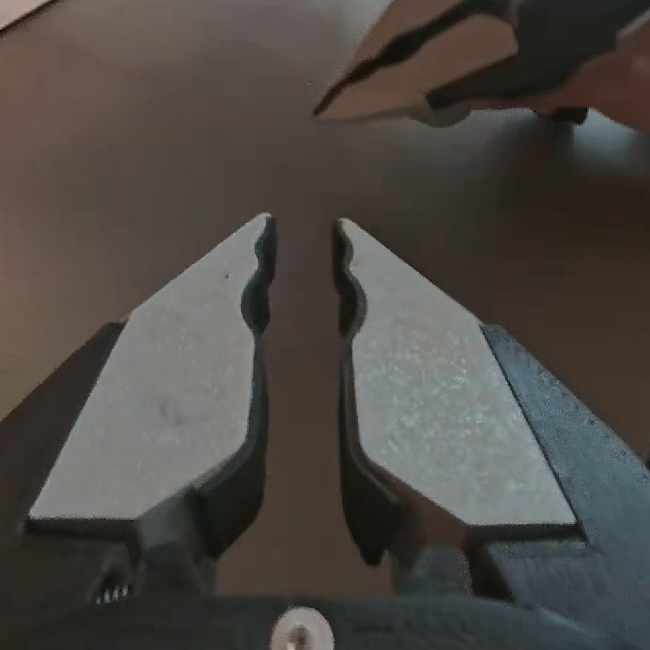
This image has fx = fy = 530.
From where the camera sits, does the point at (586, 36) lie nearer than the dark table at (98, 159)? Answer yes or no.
yes
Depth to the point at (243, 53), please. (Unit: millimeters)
approximately 333 mm
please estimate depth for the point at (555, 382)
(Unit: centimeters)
approximately 8.6 cm
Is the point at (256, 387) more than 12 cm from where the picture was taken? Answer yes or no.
no
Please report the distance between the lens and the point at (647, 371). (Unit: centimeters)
approximately 24.4 cm
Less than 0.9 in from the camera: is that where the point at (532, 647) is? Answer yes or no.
no
